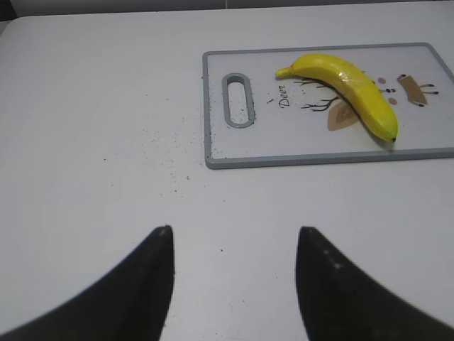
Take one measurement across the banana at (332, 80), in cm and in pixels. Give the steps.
Actual size ≈ 16.0 cm
Edges: (296, 59), (396, 119)
Size in the image = sqrt((396 - 296)^2 + (119 - 59)^2) = 117 px
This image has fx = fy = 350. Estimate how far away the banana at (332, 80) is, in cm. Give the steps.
Depth = focal length * actual size / size in the image = 350 * 16.0 / 117 = 47.9 cm
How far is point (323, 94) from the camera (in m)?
0.482
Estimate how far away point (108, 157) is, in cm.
43.3
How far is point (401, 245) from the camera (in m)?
0.347
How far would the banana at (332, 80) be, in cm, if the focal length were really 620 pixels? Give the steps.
Depth = focal length * actual size / size in the image = 620 * 16.0 / 117 = 84.8 cm
